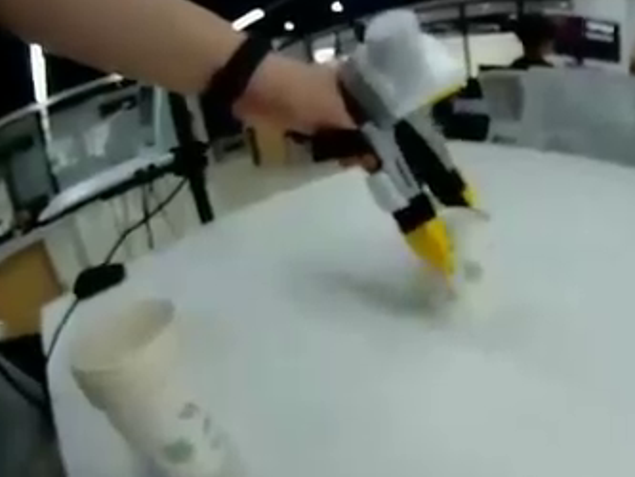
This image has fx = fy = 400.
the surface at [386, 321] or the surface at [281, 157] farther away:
the surface at [281, 157]
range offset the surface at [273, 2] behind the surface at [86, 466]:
482.0 cm
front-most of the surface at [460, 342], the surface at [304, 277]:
the surface at [460, 342]
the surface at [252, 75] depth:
27.6 cm
